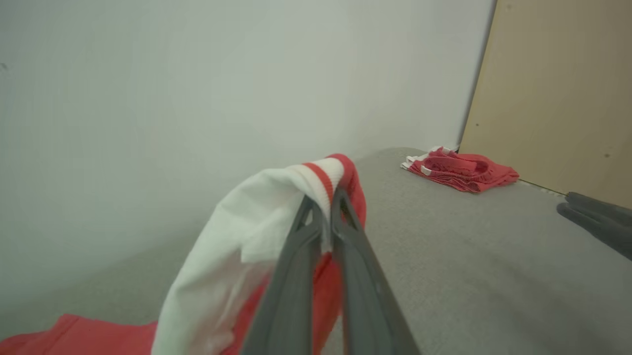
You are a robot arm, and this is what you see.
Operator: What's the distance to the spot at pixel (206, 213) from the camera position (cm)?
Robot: 51.8 cm
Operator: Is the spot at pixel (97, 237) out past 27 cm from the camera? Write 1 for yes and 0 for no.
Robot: 1
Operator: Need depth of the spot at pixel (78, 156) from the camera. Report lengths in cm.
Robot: 35.2 cm
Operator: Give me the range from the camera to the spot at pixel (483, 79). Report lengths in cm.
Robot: 101.4 cm
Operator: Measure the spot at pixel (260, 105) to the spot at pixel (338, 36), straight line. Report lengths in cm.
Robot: 26.7 cm
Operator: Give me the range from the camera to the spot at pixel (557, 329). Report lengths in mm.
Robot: 214 mm
